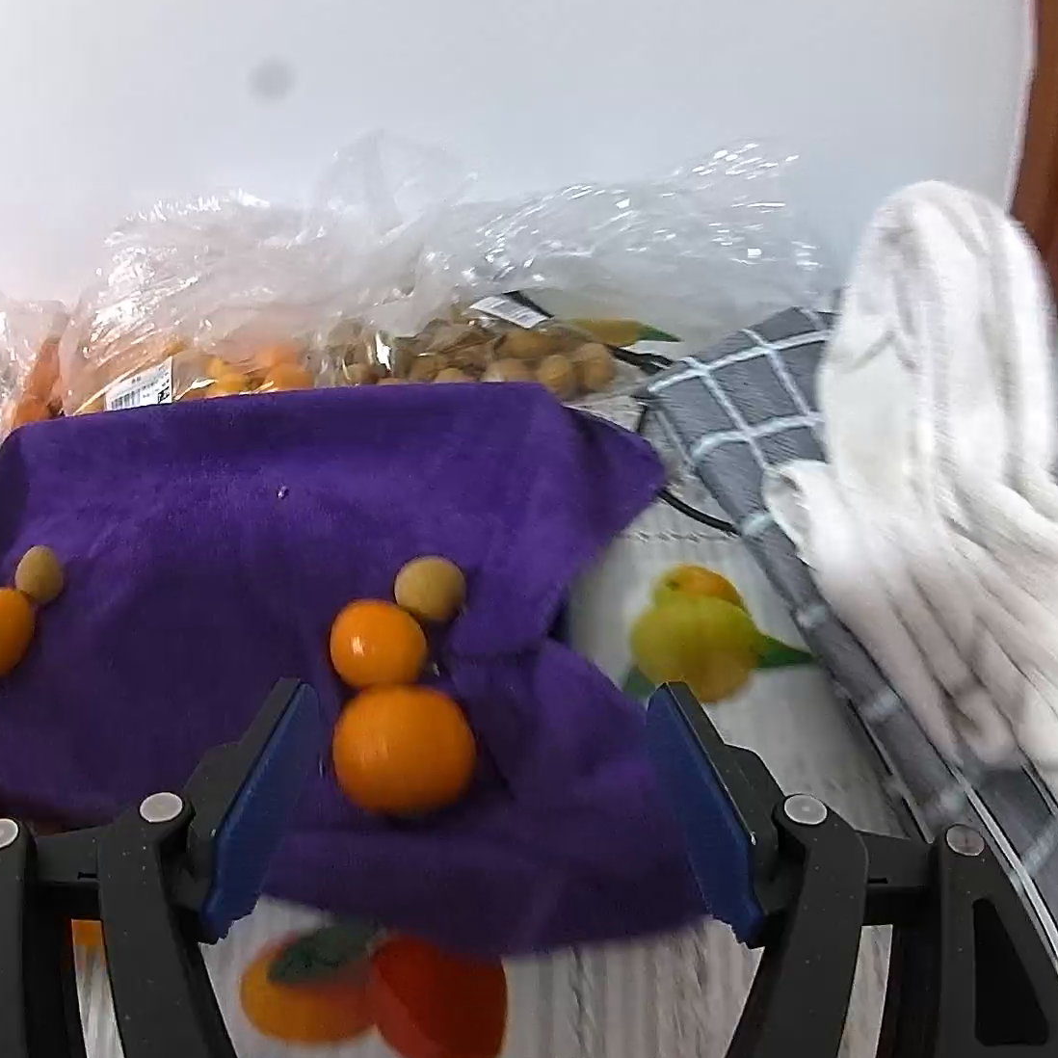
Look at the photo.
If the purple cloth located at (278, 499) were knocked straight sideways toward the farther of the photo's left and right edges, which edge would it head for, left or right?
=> Right
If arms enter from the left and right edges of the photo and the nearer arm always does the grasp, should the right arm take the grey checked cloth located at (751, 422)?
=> Yes
